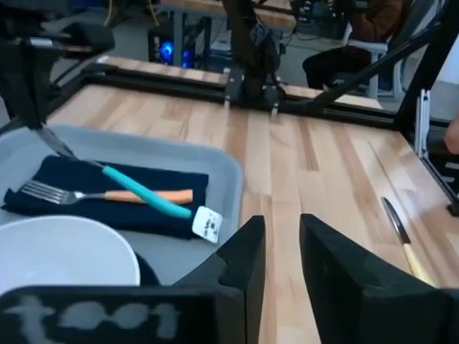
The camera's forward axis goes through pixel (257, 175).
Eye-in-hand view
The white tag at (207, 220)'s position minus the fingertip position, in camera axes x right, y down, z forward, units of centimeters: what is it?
(-7.3, 3.9, 28.4)

